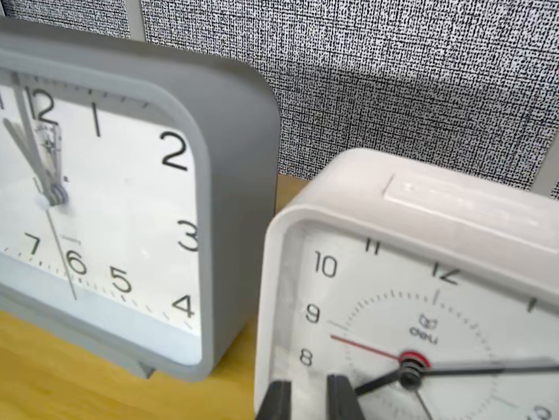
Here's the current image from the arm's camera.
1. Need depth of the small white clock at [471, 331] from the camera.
7.9 cm
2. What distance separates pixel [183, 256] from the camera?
12.1 cm
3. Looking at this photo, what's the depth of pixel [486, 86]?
35.6 cm
